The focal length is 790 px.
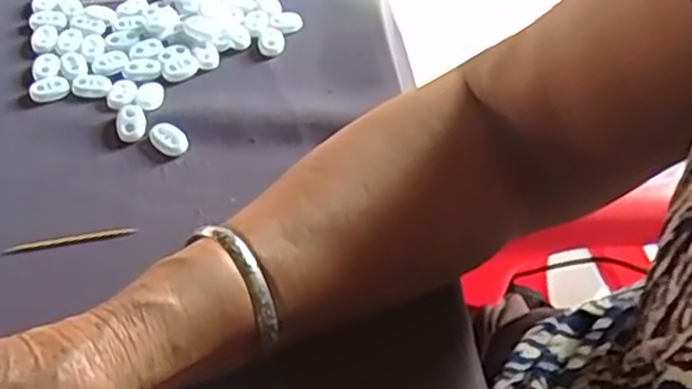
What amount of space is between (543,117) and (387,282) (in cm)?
9.2

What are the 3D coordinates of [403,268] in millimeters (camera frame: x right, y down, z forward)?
(23, 31, 349)

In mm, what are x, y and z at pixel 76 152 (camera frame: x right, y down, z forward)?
(-144, -22, 403)

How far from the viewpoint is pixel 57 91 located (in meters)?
0.429

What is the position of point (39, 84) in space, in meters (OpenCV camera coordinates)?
(-0.174, -0.063, 0.427)

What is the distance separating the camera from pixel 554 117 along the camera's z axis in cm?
33.5

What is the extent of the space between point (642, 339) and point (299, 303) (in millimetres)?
118

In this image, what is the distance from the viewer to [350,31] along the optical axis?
50.9cm

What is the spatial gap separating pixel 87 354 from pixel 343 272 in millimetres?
115

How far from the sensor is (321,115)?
0.450m

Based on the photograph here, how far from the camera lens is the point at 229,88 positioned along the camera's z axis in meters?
0.457

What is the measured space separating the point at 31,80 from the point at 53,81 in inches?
0.53

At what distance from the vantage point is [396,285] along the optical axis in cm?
34.9

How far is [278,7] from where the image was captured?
510 millimetres

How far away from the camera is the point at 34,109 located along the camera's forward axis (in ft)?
1.381

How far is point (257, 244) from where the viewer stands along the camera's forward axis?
31.0 cm

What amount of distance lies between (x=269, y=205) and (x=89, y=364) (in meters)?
0.107
